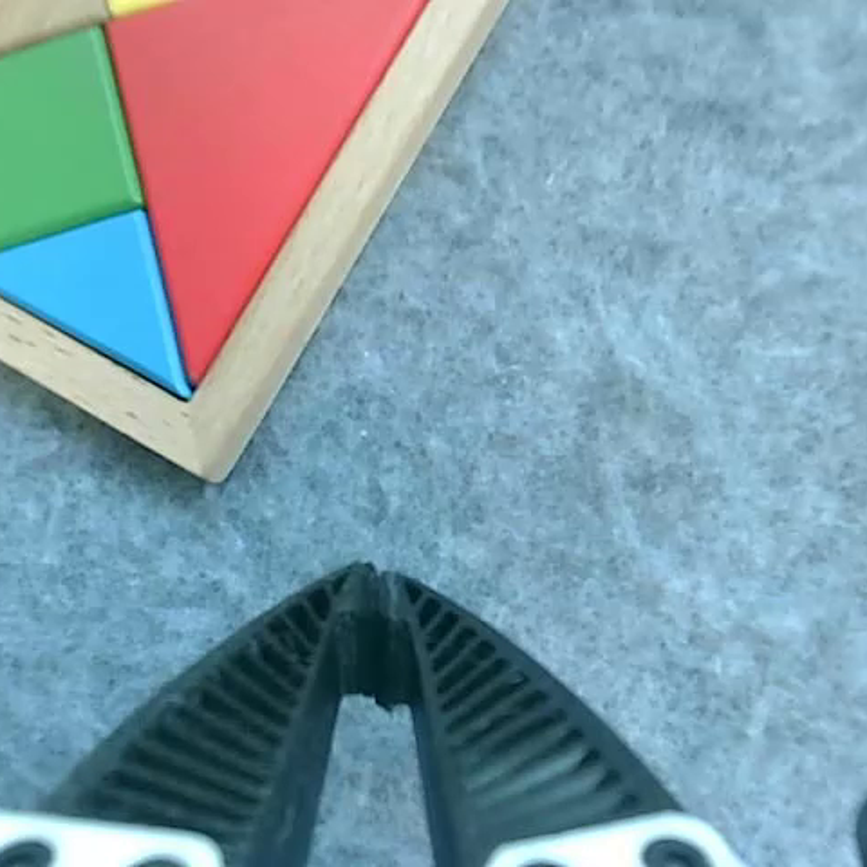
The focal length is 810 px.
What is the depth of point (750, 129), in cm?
14.3
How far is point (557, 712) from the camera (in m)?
0.092
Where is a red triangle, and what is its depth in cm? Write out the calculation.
Position in the image: (246, 91)
Edges: (118, 77), (312, 193)
Size in pixels = sqrt((312 - 118)^2 + (193 - 77)^2) = 226 px
Actual size: about 4.0 cm
Distance = focal length * actual size / size in pixels = 810 * 4.0 / 226 = 14.3 cm
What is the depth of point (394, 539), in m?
0.137
